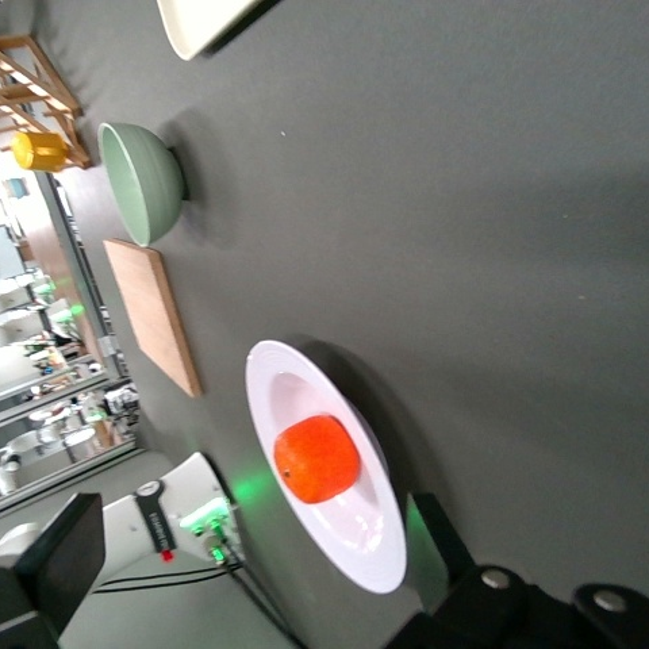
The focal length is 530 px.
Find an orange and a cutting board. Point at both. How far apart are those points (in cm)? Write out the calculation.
Orange: at (317, 456), depth ≈ 39.7 cm
Cutting board: at (138, 269), depth ≈ 84.2 cm
Gap across the image ≈ 31.9 cm
Depth gap = 84.2 − 39.7 = 44.5 cm
Total distance = √(gap across the image² + depth gap²) = √(31.9² + 44.5²) = 54.8 cm
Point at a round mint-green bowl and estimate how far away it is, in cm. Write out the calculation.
Pixel: (145, 175)
Opposite edges: (128, 125), (164, 234)
Span in the image = √((164 − 128)² + (234 − 125)²) = 115 px
Actual span ≈ 11.3 cm
Depth = focal length × actual span / span in the image = 530 × 11.3 / 115 = 52.1 cm
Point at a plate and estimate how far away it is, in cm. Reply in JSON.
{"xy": [358, 527], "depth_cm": 43.7}
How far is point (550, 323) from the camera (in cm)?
22.7
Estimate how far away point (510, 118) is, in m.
0.209
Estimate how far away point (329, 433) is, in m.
0.404
